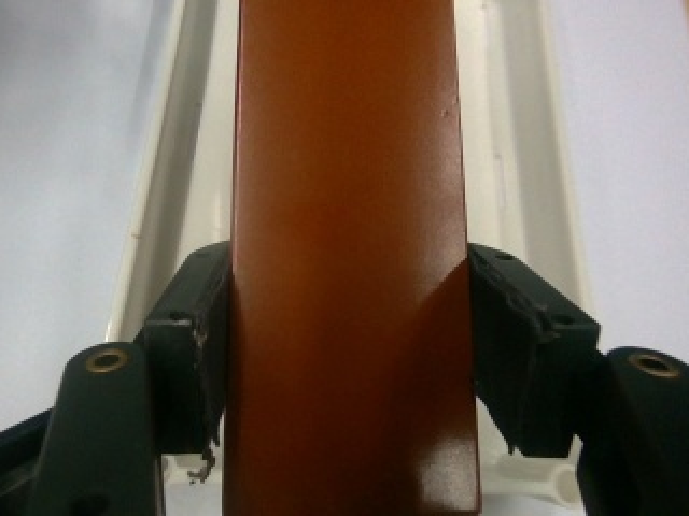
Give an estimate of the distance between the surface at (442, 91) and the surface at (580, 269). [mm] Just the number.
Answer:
171
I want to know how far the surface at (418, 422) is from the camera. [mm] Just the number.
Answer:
77
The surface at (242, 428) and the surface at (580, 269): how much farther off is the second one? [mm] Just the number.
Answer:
153
